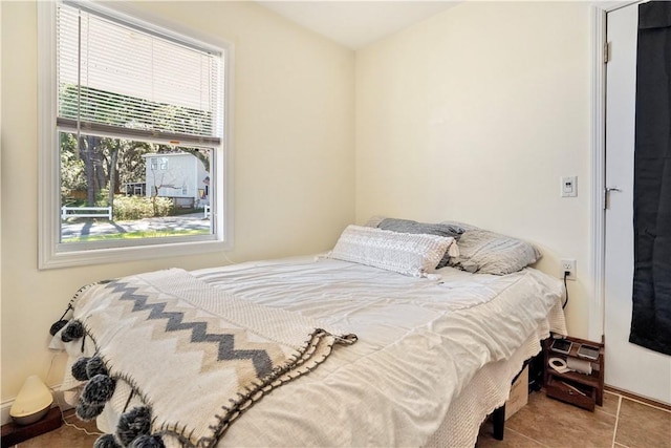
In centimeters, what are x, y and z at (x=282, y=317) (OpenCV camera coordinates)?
(-18, 31, 114)

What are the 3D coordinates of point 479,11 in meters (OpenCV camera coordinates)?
(1.00, -1.48, 2.35)

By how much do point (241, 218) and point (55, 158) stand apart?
1076mm

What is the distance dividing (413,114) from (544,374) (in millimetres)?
1999

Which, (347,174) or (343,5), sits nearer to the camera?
(343,5)

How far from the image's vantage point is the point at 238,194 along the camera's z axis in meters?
2.40

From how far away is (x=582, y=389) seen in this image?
1816 millimetres

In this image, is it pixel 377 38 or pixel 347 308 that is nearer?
pixel 347 308

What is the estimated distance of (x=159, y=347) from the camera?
94 centimetres

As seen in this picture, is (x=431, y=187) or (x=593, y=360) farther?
(x=431, y=187)

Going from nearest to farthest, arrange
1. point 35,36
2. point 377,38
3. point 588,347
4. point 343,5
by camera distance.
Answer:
point 35,36, point 588,347, point 343,5, point 377,38

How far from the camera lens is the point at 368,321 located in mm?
1149

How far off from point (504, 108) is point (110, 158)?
8.10 feet

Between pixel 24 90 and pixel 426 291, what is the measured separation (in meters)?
2.11

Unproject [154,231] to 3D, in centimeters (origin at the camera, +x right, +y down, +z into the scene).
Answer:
(-115, 5, 215)

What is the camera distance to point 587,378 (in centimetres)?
180

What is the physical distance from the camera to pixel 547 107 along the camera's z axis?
207cm

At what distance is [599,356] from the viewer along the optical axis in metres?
1.79

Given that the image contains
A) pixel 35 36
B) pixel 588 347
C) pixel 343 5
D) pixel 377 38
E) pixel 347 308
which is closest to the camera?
pixel 347 308

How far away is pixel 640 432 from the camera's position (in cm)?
157

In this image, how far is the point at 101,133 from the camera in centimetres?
187

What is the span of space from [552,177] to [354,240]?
1.28 m

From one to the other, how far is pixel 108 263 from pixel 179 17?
1.53 meters
